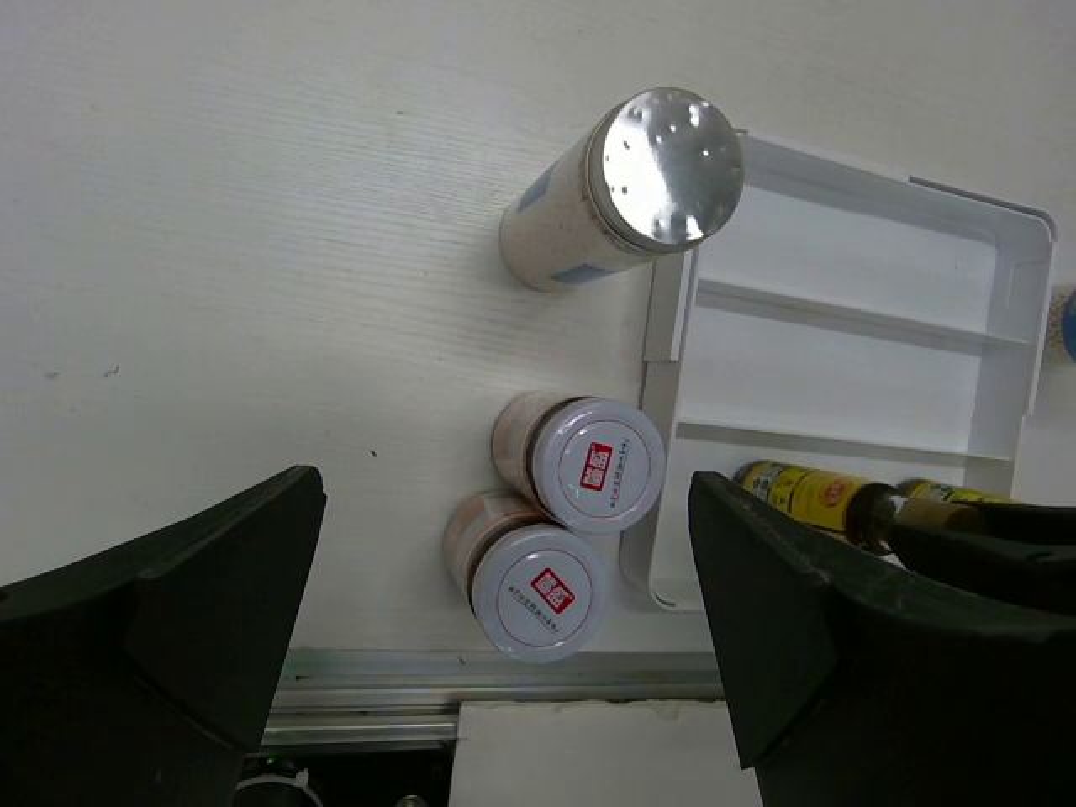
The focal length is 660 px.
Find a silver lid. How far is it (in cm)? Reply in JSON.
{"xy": [666, 155], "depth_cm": 23.4}
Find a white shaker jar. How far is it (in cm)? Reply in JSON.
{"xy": [648, 185], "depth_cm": 23.4}
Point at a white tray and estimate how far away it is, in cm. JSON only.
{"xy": [853, 328], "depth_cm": 43.5}
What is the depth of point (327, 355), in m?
0.349
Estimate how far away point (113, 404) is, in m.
0.323
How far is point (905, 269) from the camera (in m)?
0.443
